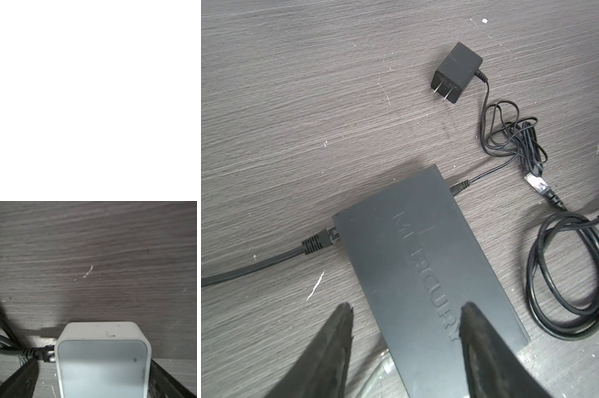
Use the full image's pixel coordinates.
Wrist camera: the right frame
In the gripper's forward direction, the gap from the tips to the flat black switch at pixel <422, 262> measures 3.1 inches.
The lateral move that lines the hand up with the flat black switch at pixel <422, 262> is 0.7 inches right.
